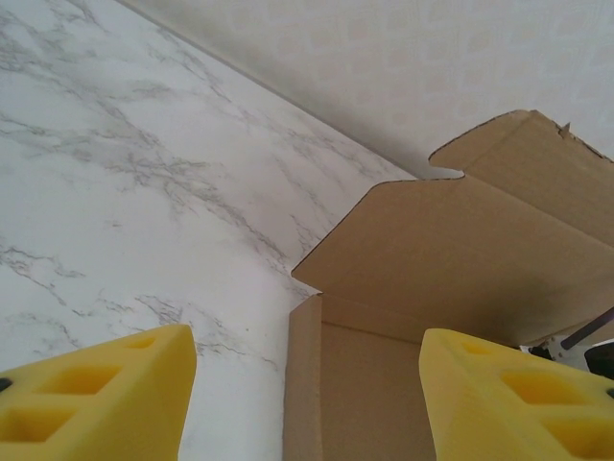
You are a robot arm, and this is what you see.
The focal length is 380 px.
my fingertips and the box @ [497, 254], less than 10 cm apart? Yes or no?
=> no
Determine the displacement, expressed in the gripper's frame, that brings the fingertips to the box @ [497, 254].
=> 13.8 cm right / 8.0 cm down / 16.6 cm forward
